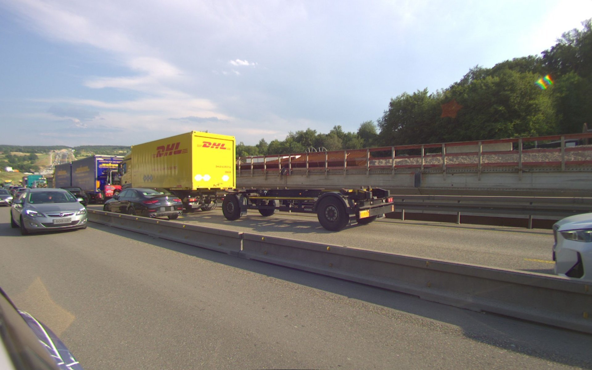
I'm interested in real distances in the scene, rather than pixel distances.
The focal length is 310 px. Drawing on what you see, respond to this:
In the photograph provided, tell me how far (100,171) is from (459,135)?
5950 centimetres

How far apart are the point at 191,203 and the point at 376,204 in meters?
9.43

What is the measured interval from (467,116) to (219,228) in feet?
194

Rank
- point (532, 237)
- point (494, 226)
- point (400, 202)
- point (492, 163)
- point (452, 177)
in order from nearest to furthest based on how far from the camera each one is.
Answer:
1. point (532, 237)
2. point (494, 226)
3. point (400, 202)
4. point (492, 163)
5. point (452, 177)

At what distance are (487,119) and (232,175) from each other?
2108 inches

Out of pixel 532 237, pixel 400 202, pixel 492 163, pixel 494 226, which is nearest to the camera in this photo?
pixel 532 237

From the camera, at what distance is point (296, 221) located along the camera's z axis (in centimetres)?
1194

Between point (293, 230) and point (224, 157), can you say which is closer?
point (293, 230)

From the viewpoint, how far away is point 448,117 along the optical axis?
63.0 meters

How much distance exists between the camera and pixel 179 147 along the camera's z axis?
15284mm

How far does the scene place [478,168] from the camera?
15.3m

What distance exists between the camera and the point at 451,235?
8.30 metres

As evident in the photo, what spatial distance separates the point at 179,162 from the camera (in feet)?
50.2

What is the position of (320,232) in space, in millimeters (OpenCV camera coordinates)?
(884, 1432, 9233)

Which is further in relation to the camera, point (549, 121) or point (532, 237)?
point (549, 121)

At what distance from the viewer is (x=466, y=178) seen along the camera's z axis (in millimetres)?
15784

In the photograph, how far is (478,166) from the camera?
1537 cm

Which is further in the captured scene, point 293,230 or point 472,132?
point 472,132

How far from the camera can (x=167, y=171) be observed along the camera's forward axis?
1619 cm

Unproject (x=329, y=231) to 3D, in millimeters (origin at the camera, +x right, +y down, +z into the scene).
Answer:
(1193, 1426, 9572)

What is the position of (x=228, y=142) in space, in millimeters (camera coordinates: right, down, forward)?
(-3336, -2095, 16152)

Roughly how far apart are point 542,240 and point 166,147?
15.7 meters

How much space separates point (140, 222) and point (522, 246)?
404 inches
